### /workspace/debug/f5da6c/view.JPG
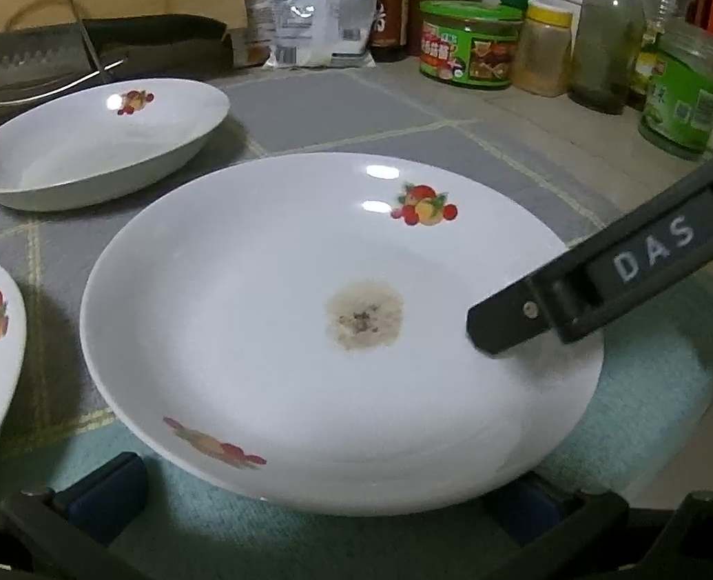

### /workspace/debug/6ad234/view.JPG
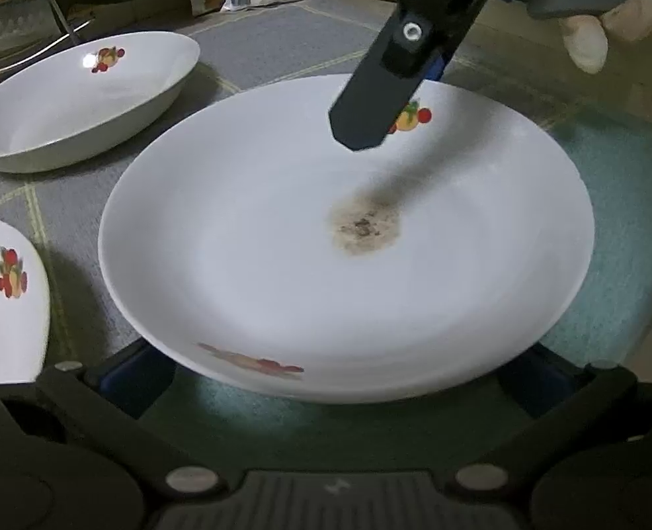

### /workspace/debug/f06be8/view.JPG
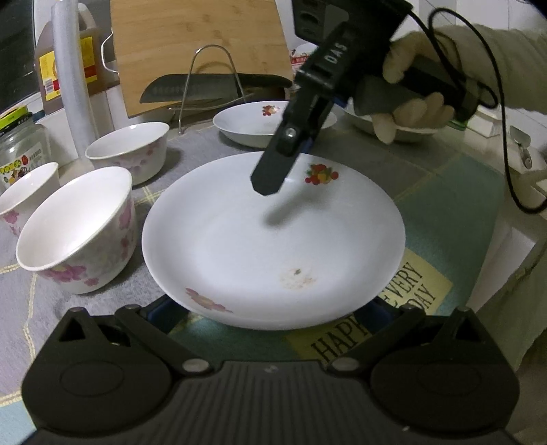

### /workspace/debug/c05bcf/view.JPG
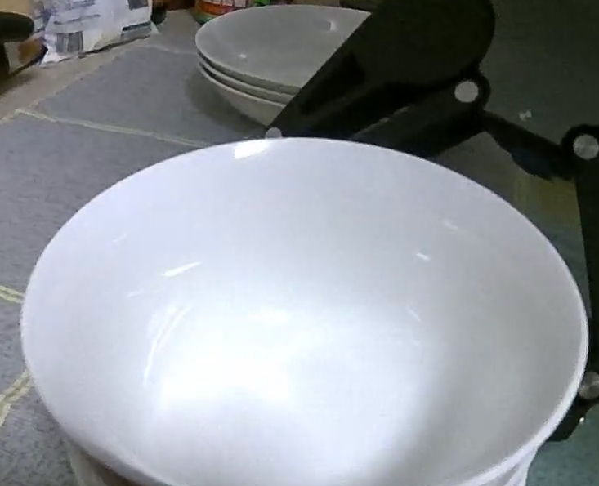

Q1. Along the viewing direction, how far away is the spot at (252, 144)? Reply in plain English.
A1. The depth of the spot at (252, 144) is 156 mm.

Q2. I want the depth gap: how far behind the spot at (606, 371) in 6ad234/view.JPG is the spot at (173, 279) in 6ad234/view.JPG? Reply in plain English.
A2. Subtracting the depth of the spot at (606, 371) in 6ad234/view.JPG from that of the spot at (173, 279) in 6ad234/view.JPG gives 82 mm.

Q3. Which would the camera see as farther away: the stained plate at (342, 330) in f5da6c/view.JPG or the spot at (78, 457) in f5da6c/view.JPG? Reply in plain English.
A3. Looking at the stained plate at (342, 330) in f5da6c/view.JPG and the spot at (78, 457) in f5da6c/view.JPG, the one further back is the stained plate at (342, 330) in f5da6c/view.JPG.

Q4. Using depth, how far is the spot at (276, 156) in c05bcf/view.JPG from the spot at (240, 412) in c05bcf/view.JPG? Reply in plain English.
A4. distance from the spot at (276, 156) in c05bcf/view.JPG to the spot at (240, 412) in c05bcf/view.JPG is roughly 65 mm

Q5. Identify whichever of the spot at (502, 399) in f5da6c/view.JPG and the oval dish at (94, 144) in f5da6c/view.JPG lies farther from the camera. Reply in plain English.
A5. Checking the spot at (502, 399) in f5da6c/view.JPG against the oval dish at (94, 144) in f5da6c/view.JPG, the farther from the camera turns out to be the oval dish at (94, 144) in f5da6c/view.JPG.

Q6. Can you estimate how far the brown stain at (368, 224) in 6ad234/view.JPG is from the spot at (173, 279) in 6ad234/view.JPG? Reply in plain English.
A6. Between the spot at (173, 279) in 6ad234/view.JPG and the brown stain at (368, 224) in 6ad234/view.JPG, the distance is 79 mm.

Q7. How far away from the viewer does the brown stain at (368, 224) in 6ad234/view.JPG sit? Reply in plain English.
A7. The photo places the brown stain at (368, 224) in 6ad234/view.JPG at a depth of 197 mm.

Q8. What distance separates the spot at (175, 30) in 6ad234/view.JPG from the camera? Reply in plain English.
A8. The camera is separated from the spot at (175, 30) in 6ad234/view.JPG by 439 mm.

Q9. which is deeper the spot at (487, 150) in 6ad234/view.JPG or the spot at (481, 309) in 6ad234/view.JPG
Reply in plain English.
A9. Given the spot at (487, 150) in 6ad234/view.JPG and the spot at (481, 309) in 6ad234/view.JPG, the farther one from the lens is the spot at (487, 150) in 6ad234/view.JPG.

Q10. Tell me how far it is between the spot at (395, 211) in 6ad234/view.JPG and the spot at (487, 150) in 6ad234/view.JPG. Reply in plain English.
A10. Going straight from the spot at (395, 211) in 6ad234/view.JPG to the spot at (487, 150) in 6ad234/view.JPG covers 52 mm.

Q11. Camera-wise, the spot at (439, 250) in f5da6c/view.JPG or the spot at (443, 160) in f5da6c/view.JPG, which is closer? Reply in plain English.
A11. Between the spot at (439, 250) in f5da6c/view.JPG and the spot at (443, 160) in f5da6c/view.JPG, the one that comes first in depth is the spot at (439, 250) in f5da6c/view.JPG.

